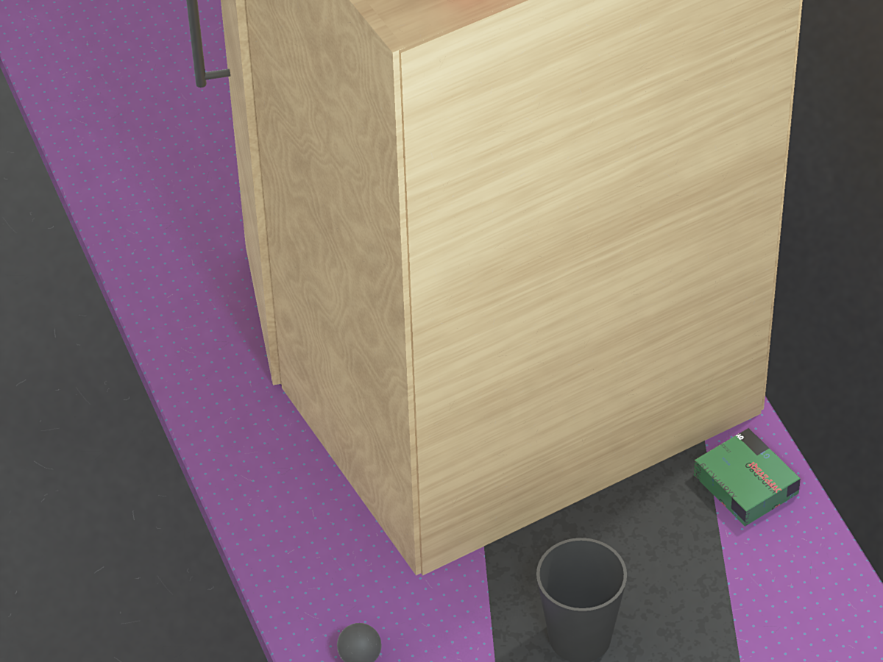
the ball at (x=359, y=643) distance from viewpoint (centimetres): 290
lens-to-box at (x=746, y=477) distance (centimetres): 304
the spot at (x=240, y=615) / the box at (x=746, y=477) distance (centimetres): 103
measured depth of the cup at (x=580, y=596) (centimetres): 295
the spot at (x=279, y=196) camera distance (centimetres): 290
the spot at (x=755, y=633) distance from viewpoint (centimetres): 295
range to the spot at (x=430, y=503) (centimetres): 293
